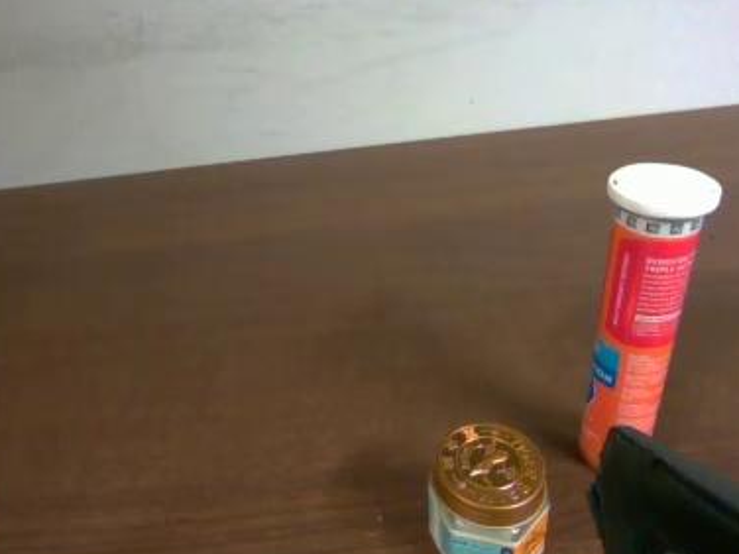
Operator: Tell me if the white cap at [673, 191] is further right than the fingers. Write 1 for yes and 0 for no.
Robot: 1
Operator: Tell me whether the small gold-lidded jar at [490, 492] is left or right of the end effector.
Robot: right
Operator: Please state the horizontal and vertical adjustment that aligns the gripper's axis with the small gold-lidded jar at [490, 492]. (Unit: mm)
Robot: right: 68, then down: 101
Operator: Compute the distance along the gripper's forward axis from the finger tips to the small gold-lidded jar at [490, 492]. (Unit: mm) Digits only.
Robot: 87
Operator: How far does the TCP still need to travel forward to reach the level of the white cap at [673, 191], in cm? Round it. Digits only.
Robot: 13
